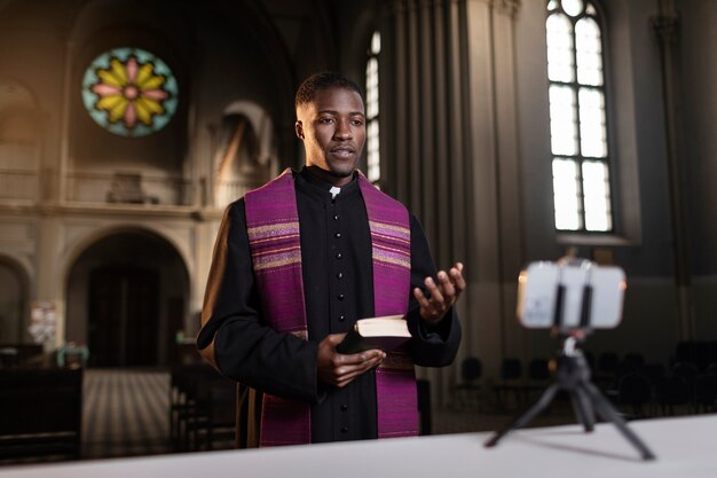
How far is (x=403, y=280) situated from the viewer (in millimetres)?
2393

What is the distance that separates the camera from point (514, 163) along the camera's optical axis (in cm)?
1215

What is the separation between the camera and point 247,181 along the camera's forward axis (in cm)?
2575

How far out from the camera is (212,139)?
23.8 m

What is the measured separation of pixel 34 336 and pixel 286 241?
20285 mm

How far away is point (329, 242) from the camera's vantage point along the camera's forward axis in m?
2.35

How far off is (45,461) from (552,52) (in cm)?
1055

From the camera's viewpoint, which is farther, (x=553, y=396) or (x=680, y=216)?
(x=680, y=216)

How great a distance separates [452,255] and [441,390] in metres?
2.19

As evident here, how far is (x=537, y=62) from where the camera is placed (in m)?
12.7

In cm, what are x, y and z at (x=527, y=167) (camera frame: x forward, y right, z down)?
(1227, 287, -121)

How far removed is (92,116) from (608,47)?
55.7 ft

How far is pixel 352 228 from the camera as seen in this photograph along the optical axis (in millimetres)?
2381

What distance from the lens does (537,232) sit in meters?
12.2

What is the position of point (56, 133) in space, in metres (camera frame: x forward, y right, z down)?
(22.16, -9.27, -3.24)

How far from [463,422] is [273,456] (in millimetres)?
8971

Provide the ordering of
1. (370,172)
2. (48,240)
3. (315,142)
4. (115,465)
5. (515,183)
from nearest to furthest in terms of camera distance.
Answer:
(115,465) → (315,142) → (515,183) → (370,172) → (48,240)

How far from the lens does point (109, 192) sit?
918 inches

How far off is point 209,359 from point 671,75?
13241 millimetres

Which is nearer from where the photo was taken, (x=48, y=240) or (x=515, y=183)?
(x=515, y=183)

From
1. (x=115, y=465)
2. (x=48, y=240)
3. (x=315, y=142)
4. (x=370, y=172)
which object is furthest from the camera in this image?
(x=48, y=240)

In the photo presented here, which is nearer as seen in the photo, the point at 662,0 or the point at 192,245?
the point at 662,0

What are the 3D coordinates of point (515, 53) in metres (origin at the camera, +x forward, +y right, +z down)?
(12.47, 2.72, -3.21)
